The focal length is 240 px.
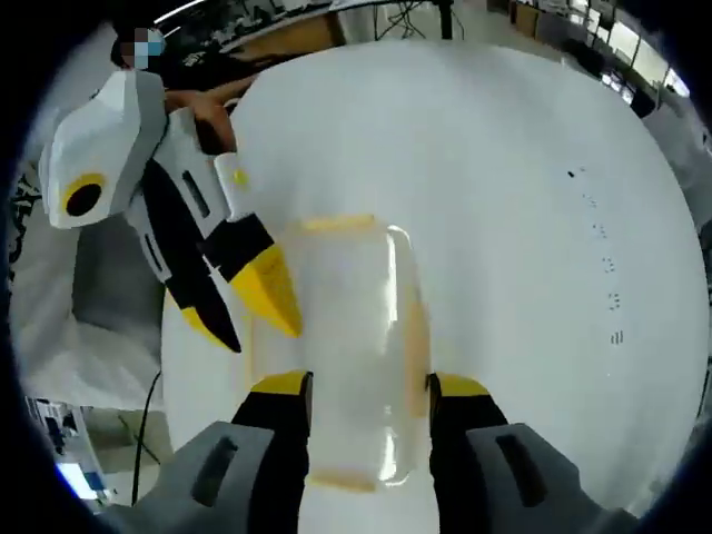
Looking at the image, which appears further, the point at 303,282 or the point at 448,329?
the point at 303,282

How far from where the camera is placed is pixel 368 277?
0.21 metres

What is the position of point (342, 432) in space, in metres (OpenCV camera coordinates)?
(-0.020, 0.143, 0.174)

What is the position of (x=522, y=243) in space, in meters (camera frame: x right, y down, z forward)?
(0.150, -0.027, 0.188)

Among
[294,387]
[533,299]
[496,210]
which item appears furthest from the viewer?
[496,210]

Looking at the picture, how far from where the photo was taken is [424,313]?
19.2cm

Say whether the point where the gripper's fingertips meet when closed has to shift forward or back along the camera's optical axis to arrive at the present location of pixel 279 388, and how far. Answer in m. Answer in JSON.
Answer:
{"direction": "back", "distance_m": 0.040}

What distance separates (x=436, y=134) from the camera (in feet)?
0.78

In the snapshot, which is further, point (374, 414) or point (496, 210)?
point (496, 210)

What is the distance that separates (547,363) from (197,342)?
15.07 inches

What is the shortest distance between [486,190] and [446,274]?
0.10m

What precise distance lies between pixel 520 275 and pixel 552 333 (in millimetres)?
65

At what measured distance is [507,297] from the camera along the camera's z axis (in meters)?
0.18

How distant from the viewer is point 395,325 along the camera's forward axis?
0.636 ft

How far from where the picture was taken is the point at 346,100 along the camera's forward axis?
0.28 m

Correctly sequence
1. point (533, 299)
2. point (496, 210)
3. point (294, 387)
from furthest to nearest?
point (496, 210)
point (533, 299)
point (294, 387)

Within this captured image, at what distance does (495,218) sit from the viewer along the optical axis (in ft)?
0.66

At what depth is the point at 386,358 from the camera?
0.613ft

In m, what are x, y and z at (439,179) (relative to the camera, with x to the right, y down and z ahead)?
(0.077, -0.094, 0.221)

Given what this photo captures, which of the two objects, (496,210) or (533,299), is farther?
(496,210)

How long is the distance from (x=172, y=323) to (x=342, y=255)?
10.45 inches

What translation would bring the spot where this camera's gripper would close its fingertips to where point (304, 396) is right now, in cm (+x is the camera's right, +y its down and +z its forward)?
(-3.6, -0.4, -4.3)

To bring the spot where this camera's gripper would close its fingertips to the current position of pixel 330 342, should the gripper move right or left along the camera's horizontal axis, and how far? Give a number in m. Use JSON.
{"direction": "left", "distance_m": 0.041}

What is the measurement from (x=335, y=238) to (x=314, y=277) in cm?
4.3

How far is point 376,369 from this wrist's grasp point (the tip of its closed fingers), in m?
0.06

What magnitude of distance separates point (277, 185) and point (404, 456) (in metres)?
0.32

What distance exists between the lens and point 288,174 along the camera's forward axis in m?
0.26
